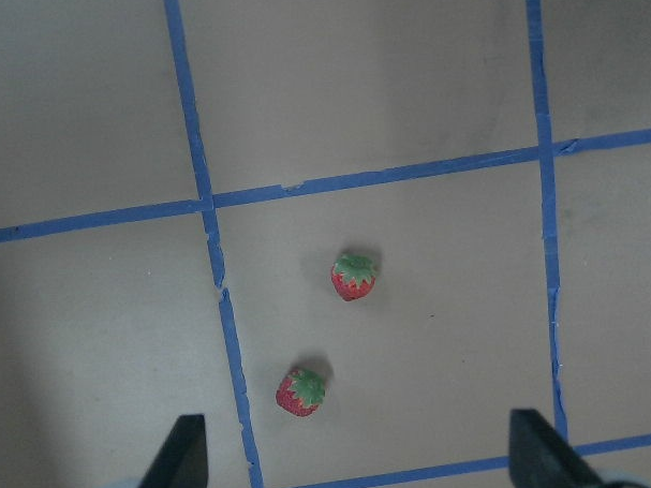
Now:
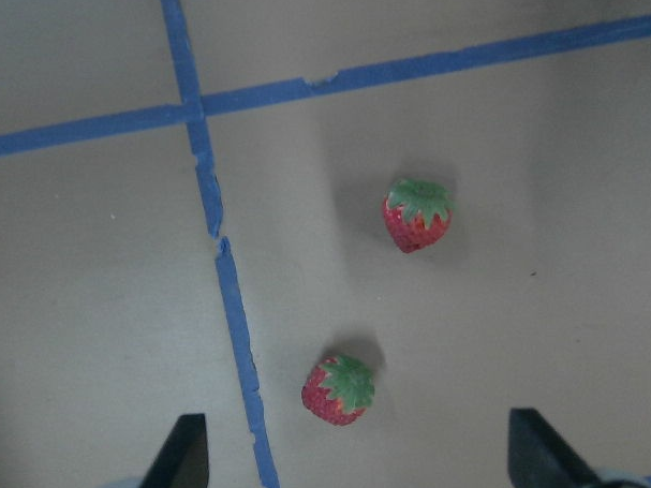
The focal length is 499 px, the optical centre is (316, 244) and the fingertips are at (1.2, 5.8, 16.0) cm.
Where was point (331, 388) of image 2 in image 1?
[296, 391]
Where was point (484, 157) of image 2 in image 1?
[398, 239]
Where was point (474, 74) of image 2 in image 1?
[392, 186]
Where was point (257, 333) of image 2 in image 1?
[246, 353]
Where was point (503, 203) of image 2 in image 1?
[411, 269]
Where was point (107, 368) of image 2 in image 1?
[140, 377]
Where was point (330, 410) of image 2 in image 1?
[295, 405]
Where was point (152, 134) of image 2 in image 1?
[179, 219]
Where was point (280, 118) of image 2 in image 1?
[265, 210]
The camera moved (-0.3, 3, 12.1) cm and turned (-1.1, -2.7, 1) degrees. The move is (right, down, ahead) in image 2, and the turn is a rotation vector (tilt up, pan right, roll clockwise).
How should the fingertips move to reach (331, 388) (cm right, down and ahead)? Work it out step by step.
Same point in image 1: (296, 391)
Lens distortion: small
Corrected for the turn = (296, 391) rotated by (1.1, 2.7, -1) degrees = (322, 381)
Shift in x = 322 − 331 = -9 px, too small to triangulate
Depth ≈ 23.5 cm
Right of the camera = (x − centre x) × depth ÷ focal length = (331 − 316) × 23.5 ÷ 499 = 0.7 cm
Down from the camera = (y − centre y) × depth ÷ focal length = (388 − 244) × 23.5 ÷ 499 = 6.8 cm
From the fingertips = (right, down, depth) − fingertips = (0.7, 6.8, 23.5) − (1.2, 5.8, 16.0) = (-0.5, 1.0, 7.5) cm
Between the fingers? no
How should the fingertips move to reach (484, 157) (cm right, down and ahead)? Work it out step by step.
Same point in image 1: (398, 239)
Lens distortion: small
Corrected for the turn = (398, 239) rotated by (1.1, 2.7, -1) degrees = (422, 228)
Shift in y = 228 − 157 = 71 px
Pixels from centre = 228 − 244 = -16 px
Depth = (focal length × move down − pixels from centre × move ahead) ÷ shift = (499 × 3 − (-16) × 12.1) ÷ 71 = (1497 − (-193.6)) ÷ 71 = 1690.6 ÷ 71 = 23.8 cm
Right of the camera = (x − centre x) × depth ÷ focal length = (484 − 316) × 23.8 ÷ 499 = 8.0 cm
Down from the camera = (y − centre y) × depth ÷ focal length = (157 − 244) × 23.8 ÷ 499 = -4.1 cm
From the fingertips = (right, down, depth) − fingertips = (8.0, -4.1, 23.8) − (1.2, 5.8, 16.0) = (6.8, -9.9, 7.8) cm
Between the fingers? no
